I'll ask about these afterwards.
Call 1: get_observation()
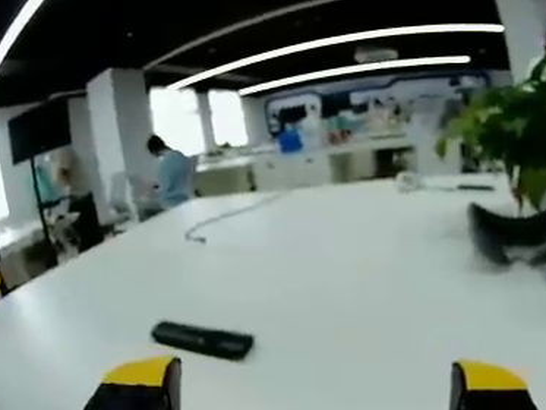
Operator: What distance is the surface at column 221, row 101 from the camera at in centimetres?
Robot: 537cm
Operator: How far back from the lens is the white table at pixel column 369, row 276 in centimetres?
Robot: 44cm
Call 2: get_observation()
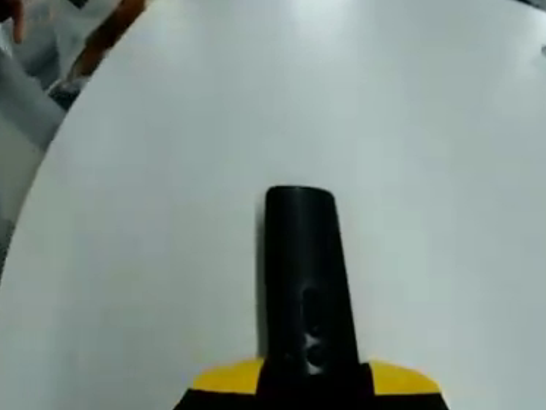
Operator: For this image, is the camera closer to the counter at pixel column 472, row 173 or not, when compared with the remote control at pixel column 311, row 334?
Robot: No
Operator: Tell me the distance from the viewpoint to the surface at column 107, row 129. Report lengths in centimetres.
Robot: 23cm
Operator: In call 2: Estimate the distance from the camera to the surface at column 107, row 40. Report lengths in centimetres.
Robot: 74cm
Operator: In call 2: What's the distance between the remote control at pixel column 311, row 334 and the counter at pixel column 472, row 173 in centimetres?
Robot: 15cm
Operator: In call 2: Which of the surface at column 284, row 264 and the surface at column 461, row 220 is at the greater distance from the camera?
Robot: The surface at column 461, row 220
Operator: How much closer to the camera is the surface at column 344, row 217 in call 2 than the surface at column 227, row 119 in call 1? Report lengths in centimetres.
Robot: 526cm
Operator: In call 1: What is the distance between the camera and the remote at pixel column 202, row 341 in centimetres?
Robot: 34cm
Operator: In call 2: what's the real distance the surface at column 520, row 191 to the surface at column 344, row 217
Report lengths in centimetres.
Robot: 13cm
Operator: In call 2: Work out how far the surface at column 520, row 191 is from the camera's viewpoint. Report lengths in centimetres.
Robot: 16cm
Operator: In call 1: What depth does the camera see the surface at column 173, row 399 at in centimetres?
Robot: 8cm
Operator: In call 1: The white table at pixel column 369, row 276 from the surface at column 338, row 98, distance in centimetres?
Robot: 524cm
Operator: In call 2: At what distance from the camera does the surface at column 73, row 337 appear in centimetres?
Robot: 13cm
